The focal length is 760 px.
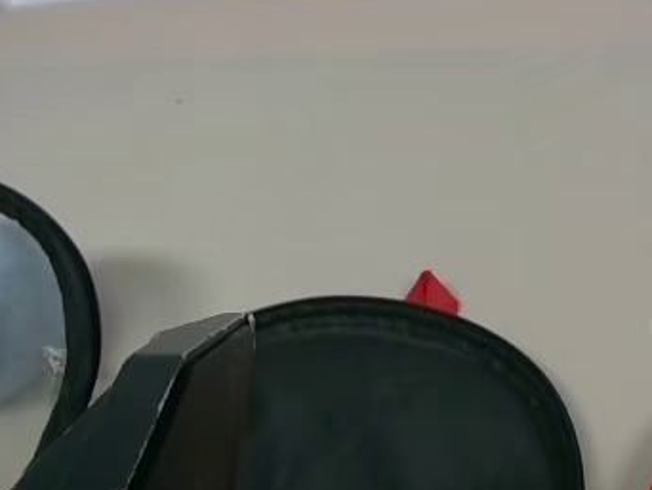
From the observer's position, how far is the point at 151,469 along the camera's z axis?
6.5 cm

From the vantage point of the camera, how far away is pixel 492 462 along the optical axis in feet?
0.722

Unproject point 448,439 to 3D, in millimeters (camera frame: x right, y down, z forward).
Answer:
(38, 61, 231)

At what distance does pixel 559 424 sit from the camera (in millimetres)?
221

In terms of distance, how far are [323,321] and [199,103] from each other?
0.853 ft

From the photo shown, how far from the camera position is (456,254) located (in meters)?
0.307

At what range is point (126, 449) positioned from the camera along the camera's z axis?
2.57 inches

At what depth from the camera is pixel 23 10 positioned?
2.729 feet

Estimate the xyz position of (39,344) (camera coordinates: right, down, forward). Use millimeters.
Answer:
(-103, 36, 276)

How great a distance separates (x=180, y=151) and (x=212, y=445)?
0.375 metres

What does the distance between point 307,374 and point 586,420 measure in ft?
0.312

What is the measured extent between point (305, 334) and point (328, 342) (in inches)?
0.40

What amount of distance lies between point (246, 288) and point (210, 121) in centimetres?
18.2

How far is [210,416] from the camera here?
3.19 inches

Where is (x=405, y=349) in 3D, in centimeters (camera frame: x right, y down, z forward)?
(2.8, 3.7, 26.5)

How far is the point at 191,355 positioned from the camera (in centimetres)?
7.8

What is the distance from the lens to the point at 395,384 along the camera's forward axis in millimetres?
254
